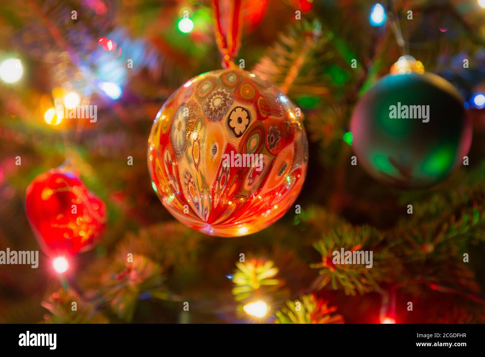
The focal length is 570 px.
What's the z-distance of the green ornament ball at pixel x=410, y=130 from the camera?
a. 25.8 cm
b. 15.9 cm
a
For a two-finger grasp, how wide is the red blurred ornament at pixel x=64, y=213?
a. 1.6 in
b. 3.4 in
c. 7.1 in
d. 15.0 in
a
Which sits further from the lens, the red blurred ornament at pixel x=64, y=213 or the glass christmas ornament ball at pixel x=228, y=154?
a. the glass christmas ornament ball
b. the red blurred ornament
b
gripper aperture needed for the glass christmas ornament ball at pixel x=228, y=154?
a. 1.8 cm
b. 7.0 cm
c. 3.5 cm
b
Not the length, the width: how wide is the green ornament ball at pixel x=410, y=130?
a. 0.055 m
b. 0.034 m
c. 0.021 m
a
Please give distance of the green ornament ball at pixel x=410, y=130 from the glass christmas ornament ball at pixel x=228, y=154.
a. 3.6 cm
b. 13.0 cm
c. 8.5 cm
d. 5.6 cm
c
